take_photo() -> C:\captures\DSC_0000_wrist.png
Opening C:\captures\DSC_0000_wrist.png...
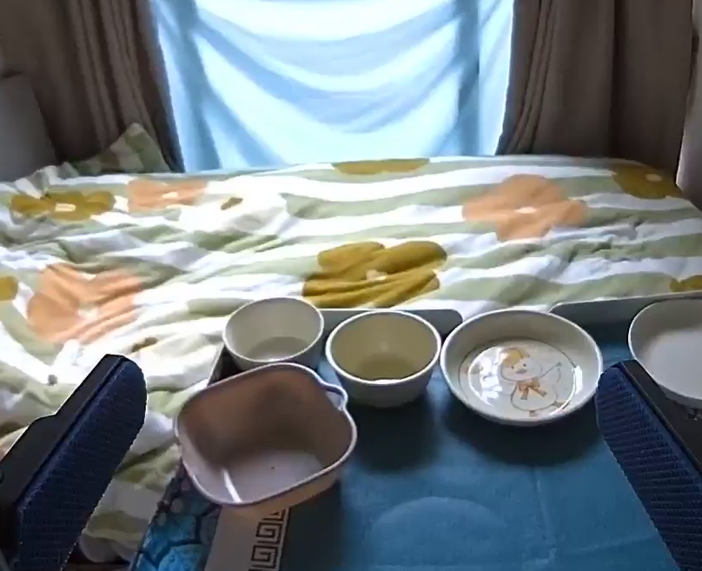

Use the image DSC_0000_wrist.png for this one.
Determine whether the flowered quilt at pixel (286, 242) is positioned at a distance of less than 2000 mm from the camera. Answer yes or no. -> yes
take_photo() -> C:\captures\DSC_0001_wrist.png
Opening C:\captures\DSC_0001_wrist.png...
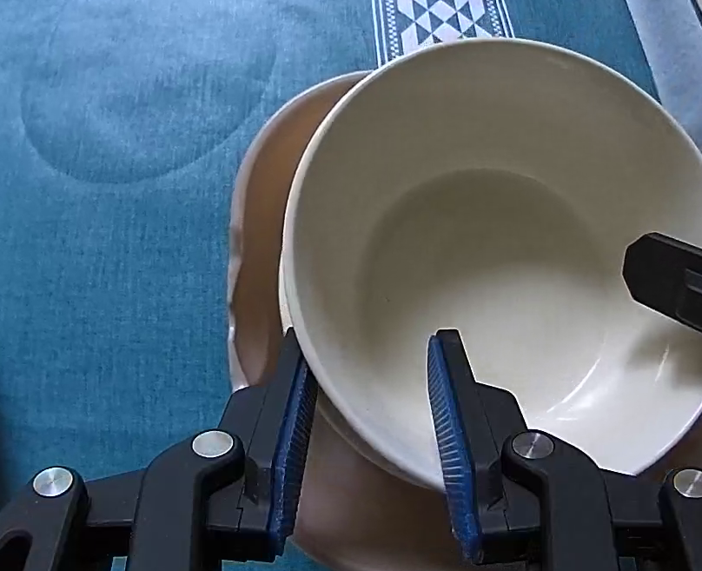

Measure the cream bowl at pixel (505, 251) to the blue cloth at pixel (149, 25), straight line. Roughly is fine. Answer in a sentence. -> The straight-line distance between the cream bowl at pixel (505, 251) and the blue cloth at pixel (149, 25) is 203 mm.
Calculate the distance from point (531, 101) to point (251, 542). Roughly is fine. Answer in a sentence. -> The estimated distance from point (251, 542) to point (531, 101) is 129 mm.
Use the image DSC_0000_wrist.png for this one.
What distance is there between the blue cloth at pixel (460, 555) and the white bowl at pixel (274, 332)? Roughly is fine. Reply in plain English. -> Straight-line distance, the blue cloth at pixel (460, 555) to the white bowl at pixel (274, 332): 344 mm.
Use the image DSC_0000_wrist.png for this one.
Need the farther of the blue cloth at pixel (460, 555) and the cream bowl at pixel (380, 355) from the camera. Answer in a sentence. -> In terms of distance to the camera, between the blue cloth at pixel (460, 555) and the cream bowl at pixel (380, 355) the larger belongs to the cream bowl.
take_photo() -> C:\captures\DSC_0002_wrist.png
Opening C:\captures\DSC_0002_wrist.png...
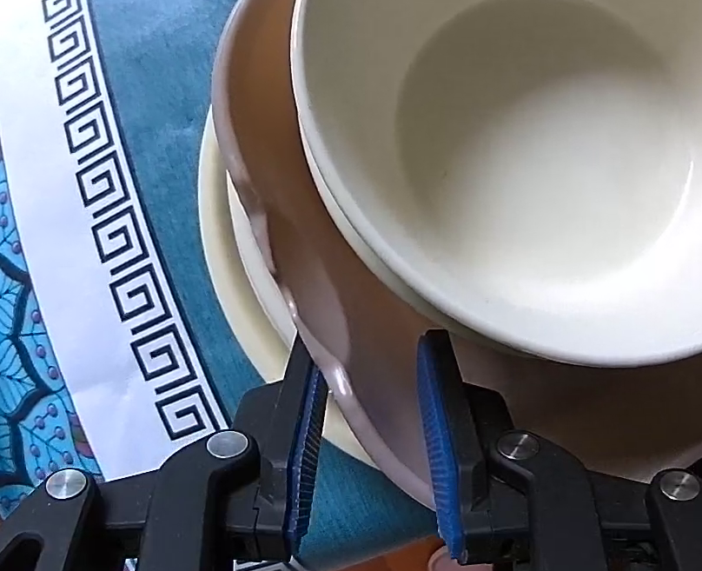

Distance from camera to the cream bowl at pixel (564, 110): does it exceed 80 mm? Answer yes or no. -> yes
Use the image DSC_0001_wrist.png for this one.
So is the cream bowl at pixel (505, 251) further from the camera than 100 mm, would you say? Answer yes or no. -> yes
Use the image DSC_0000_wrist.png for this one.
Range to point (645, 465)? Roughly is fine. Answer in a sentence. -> The depth of point (645, 465) is 91 mm.
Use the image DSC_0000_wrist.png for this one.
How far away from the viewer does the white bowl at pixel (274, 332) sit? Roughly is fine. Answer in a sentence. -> The camera is separated from the white bowl at pixel (274, 332) by 637 mm.
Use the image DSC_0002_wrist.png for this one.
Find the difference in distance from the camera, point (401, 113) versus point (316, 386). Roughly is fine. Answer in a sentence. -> Relative to the camera, point (401, 113) is deeper than point (316, 386) by 27 mm.
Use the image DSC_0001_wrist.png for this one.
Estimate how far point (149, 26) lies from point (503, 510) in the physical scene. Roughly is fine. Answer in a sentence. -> A straight line from point (503, 510) to point (149, 26) would be 257 mm long.
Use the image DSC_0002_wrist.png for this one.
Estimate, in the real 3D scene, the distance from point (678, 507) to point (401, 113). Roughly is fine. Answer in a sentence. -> Point (401, 113) lies at a distance from point (678, 507) of about 107 mm.
